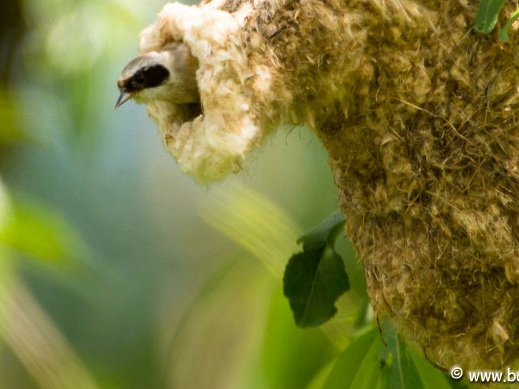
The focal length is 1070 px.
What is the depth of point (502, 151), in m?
0.369
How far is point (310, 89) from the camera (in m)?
0.354
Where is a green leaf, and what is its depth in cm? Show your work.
Location: (316, 275)
Edge pixels: (307, 327), (331, 215)
Size in the image = sqrt((331 - 307)^2 + (327 - 215)^2) = 115 px
True size ≈ 4.9 cm
Depth = focal length * true size / size in the image = 1070 * 4.9 / 115 = 45.6 cm
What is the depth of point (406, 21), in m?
0.357
